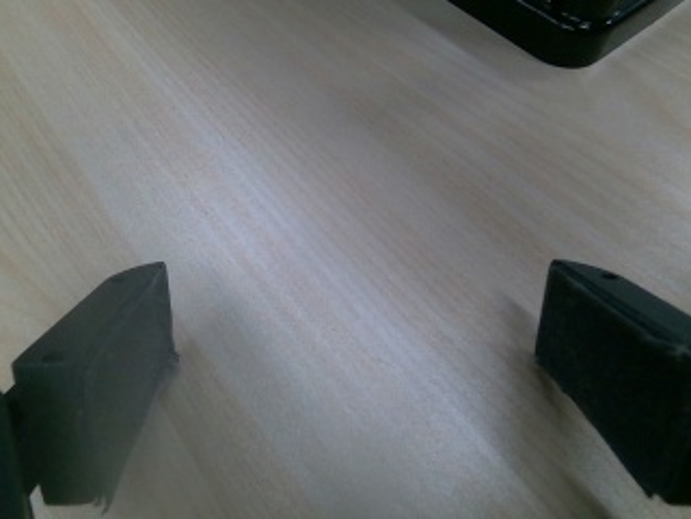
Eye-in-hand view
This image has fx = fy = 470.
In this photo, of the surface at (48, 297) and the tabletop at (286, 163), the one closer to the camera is the surface at (48, 297).
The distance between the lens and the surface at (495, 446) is 9.5 centimeters.
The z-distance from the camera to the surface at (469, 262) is 11.5 centimeters.
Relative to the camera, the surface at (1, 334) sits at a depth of 10.1 centimeters.
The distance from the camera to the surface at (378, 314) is 10.8 centimeters.
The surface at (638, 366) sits 6.9 centimeters from the camera.
